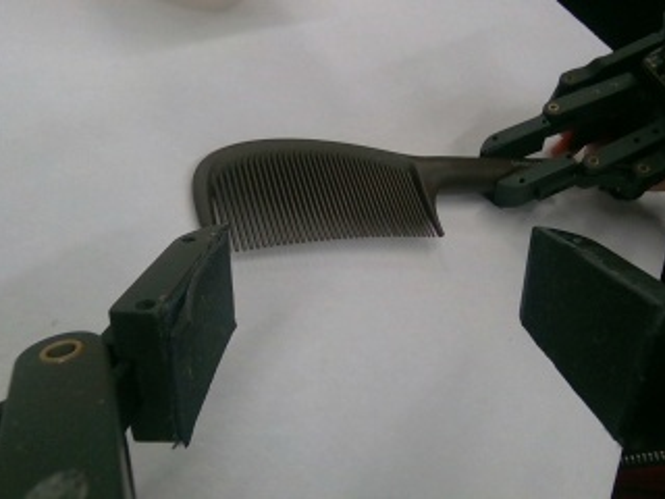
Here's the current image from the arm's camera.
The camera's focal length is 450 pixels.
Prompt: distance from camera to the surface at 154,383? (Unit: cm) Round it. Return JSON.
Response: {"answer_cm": 7}

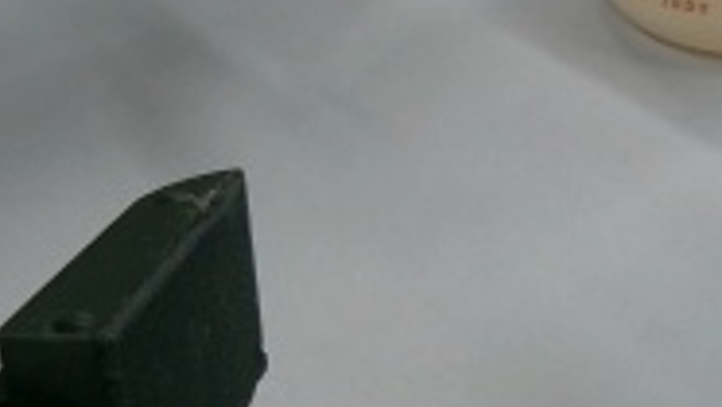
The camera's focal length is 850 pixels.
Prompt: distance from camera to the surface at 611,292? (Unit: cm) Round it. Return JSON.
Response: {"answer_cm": 19}

